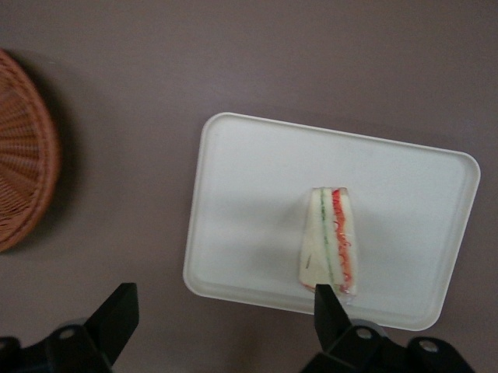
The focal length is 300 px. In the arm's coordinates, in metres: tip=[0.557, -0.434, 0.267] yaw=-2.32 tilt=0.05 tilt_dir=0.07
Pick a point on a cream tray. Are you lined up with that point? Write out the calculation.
Cream tray: pixel (249, 195)
Where the gripper would land: (248, 203)
Error right in the picture ~ 0.002 m
Error up in the picture ~ 0.011 m
Picture right, in the arm's axes = (cos(yaw), sin(yaw)) = (cos(-2.32), sin(-2.32)) = (-0.681, -0.732)
Picture up, in the arm's axes = (-sin(yaw), cos(yaw)) = (0.732, -0.681)
Move = error right * picture right + error up * picture up = 0.002 * (-0.681, -0.732) + 0.011 * (0.732, -0.681) = (0.007, -0.009) m
Target = tip + move = (0.557, -0.434) + (0.007, -0.009) = (0.564, -0.443) m
Length of the move = sqrt(0.007**2 + (-0.009)**2) = 0.011 m
Lined up (within 0.02 m)? 0.011 < 0.02, so yes
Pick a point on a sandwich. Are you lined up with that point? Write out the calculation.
Sandwich: pixel (332, 246)
Where the gripper would land: (248, 203)
Error right in the picture ~ 0.118 m
Error up in the picture ~ -0.061 m
Picture right, in the arm's axes = (cos(yaw), sin(yaw)) = (cos(-2.32), sin(-2.32)) = (-0.681, -0.732)
Picture up, in the arm's axes = (-sin(yaw), cos(yaw)) = (0.732, -0.681)
Move = error right * picture right + error up * picture up = 0.118 * (-0.681, -0.732) + (-0.061) * (0.732, -0.681) = (-0.125, -0.045) m
Target = tip + move = (0.557, -0.434) + (-0.125, -0.045) = (0.432, -0.479) m
Length of the move = sqrt((-0.125)**2 + (-0.045)**2) = 0.133 m
Lined up (within 0.02 m)? 0.133 >= 0.02, so no
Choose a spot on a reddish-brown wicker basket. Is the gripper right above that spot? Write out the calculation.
Reddish-brown wicker basket: pixel (24, 155)
Where the gripper would land: (248, 203)
Error right in the picture ~ -0.306 m
Error up in the picture ~ 0.069 m
Picture right, in the arm's axes = (cos(yaw), sin(yaw)) = (cos(-2.32), sin(-2.32)) = (-0.681, -0.732)
Picture up, in the arm's axes = (-sin(yaw), cos(yaw)) = (0.732, -0.681)
Move = error right * picture right + error up * picture up = -0.306 * (-0.681, -0.732) + 0.069 * (0.732, -0.681) = (0.259, 0.177) m
Target = tip + move = (0.557, -0.434) + (0.259, 0.177) = (0.816, -0.257) m
Length of the move = sqrt(0.259**2 + 0.177**2) = 0.314 m
Lined up (within 0.02 m)? 0.314 >= 0.02, so no
